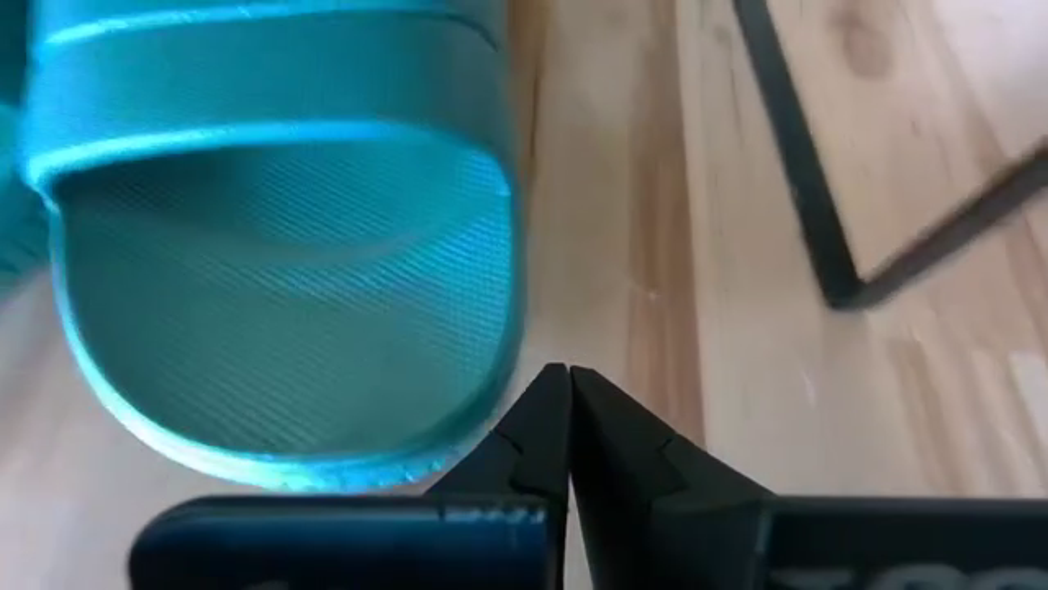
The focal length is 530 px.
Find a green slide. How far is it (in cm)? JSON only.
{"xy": [280, 246], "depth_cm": 12.1}
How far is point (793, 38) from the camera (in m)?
0.183
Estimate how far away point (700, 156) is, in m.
0.158
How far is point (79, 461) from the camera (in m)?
0.112
